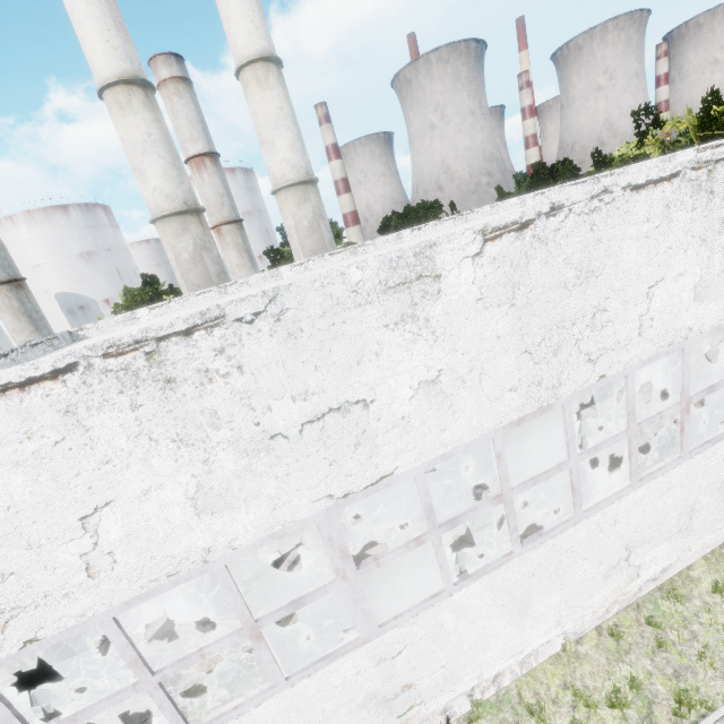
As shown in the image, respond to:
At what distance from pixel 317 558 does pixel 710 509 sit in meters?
9.43

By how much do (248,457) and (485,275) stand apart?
3655 millimetres

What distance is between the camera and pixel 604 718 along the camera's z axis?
5918mm

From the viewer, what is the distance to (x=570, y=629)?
6910 mm

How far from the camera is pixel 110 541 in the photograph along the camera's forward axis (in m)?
3.90

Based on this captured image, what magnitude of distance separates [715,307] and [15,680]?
17.6m

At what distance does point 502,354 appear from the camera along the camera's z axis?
16.3ft

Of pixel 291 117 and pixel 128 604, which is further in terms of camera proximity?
pixel 291 117

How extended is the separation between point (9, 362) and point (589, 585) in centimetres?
1935

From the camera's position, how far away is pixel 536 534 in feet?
20.3

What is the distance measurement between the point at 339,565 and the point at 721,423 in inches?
507

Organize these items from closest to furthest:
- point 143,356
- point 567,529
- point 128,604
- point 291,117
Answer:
point 143,356 → point 128,604 → point 567,529 → point 291,117

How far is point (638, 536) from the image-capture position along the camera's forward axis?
6922 millimetres

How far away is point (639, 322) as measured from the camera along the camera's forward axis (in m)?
5.65

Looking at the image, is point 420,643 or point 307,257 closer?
point 420,643

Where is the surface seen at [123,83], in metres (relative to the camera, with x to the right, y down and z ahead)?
(-11.65, -13.64, 17.70)

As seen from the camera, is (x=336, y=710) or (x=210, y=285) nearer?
(x=336, y=710)

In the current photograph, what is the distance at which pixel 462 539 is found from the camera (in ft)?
32.1

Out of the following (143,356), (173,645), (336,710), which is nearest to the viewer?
(143,356)

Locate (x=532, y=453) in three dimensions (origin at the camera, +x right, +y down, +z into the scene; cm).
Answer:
(574, 307, 1220)

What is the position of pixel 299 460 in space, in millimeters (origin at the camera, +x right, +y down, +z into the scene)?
(-759, 1196, 4375)

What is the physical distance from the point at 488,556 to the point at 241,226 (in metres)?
67.3

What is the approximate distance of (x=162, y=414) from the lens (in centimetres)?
378
